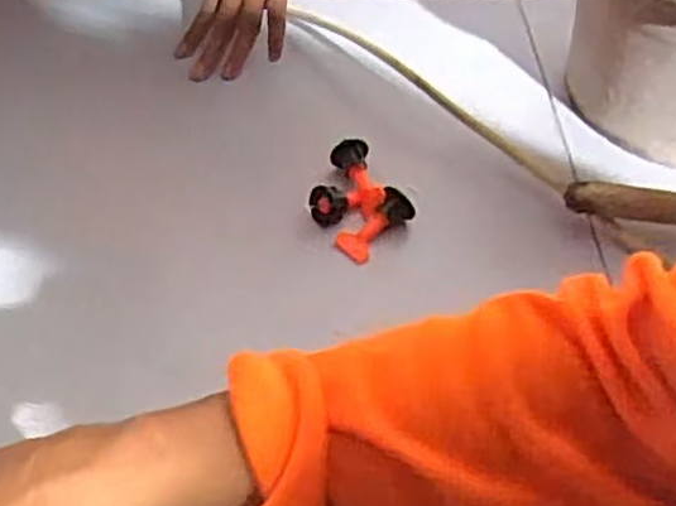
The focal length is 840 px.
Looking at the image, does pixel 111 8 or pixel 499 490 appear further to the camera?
pixel 111 8

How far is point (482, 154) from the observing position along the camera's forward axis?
2.425 feet

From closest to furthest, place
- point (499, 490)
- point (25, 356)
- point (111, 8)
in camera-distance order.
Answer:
1. point (499, 490)
2. point (25, 356)
3. point (111, 8)

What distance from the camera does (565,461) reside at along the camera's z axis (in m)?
0.32

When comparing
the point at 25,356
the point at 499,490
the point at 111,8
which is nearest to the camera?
the point at 499,490

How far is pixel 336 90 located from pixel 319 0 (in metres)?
0.13

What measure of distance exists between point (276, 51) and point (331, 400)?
551mm

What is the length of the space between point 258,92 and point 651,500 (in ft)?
1.91

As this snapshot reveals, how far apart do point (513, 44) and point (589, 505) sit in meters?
0.64

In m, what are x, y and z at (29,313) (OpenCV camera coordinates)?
(-0.233, 0.047, 0.611)

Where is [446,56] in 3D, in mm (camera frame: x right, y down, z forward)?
(107, -201, 867)

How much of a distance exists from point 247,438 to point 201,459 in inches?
0.85

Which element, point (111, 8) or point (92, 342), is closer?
point (92, 342)

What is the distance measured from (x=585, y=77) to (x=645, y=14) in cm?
11.4

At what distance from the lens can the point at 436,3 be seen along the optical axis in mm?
920

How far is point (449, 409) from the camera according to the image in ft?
1.07

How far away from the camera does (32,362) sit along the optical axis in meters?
0.59

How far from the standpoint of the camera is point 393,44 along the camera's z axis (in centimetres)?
86.7

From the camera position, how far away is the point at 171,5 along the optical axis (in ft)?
2.81

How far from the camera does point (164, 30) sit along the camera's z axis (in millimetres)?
848

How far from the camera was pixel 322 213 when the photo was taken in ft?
2.28

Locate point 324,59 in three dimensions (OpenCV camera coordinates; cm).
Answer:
(-1.5, -19.3, 83.3)
